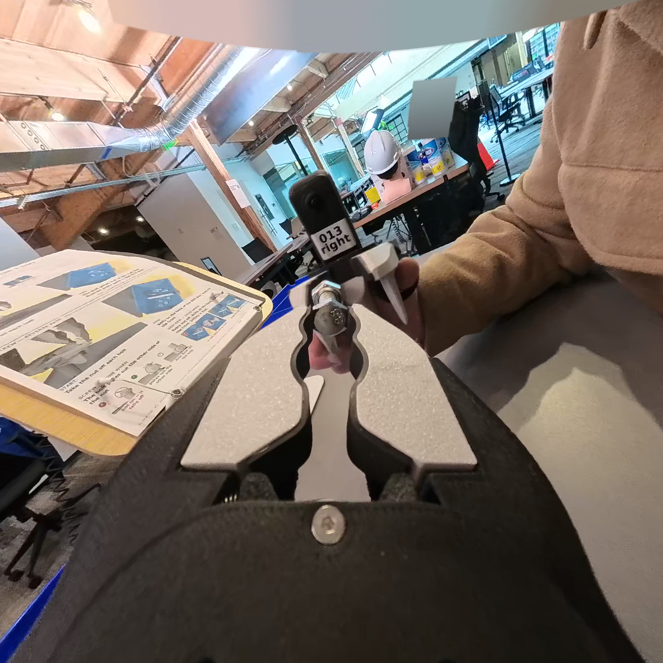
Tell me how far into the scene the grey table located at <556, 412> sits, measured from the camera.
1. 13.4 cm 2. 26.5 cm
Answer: 2. 26.5 cm
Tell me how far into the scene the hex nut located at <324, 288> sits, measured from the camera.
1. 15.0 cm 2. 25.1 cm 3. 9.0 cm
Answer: 1. 15.0 cm
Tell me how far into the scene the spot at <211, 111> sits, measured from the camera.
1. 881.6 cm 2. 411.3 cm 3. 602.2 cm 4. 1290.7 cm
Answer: 2. 411.3 cm
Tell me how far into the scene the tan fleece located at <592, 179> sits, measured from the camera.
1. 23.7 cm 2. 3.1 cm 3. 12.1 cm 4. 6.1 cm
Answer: 1. 23.7 cm
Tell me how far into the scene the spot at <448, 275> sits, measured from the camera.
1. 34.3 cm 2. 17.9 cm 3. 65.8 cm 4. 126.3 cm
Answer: 1. 34.3 cm
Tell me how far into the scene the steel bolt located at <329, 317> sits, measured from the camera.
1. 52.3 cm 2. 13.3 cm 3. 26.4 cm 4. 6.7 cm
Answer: 2. 13.3 cm
